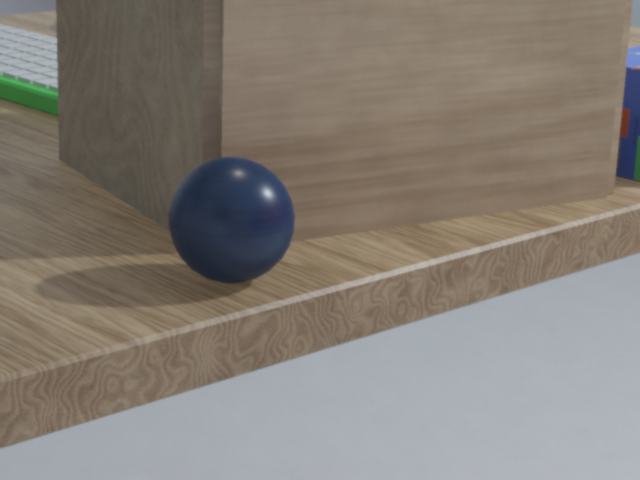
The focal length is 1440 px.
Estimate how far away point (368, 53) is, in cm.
70.7
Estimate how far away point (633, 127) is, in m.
0.845
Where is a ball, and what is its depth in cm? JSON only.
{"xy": [231, 220], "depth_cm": 62.0}
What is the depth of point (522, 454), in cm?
212.4
